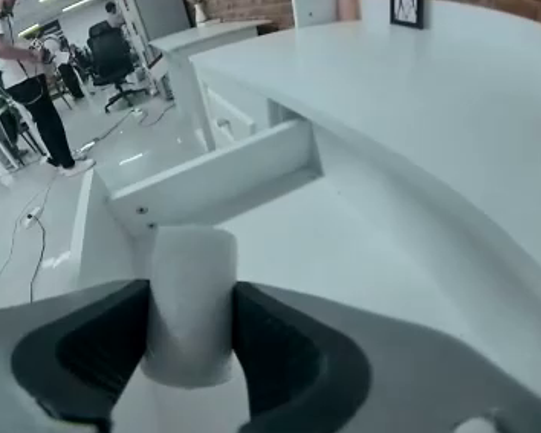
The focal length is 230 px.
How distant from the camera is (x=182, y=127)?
1.843 metres

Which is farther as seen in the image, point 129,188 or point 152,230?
point 152,230

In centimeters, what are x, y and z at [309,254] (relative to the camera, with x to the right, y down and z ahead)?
(4.1, 4.0, 25.9)

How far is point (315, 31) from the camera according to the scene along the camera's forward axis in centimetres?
52.6

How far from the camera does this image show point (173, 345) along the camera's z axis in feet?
0.324

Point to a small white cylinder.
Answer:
[191, 286]

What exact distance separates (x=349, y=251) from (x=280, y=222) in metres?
0.083

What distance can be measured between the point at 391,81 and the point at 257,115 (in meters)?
0.194

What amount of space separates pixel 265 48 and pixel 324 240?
0.434m

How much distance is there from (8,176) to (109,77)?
1.967 m

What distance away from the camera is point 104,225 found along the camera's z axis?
20.1 centimetres

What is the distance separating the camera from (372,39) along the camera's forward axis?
422mm

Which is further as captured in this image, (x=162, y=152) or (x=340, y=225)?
(x=162, y=152)

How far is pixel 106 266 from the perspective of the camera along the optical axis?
0.594ft

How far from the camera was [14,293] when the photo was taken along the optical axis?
81.8 cm

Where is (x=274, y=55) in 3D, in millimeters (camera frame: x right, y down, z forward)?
(24, -296, 380)

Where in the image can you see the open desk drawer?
(216,173)

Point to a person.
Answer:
[19,58]

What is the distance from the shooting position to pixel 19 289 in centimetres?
83.8

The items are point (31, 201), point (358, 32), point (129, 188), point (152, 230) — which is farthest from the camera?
point (31, 201)
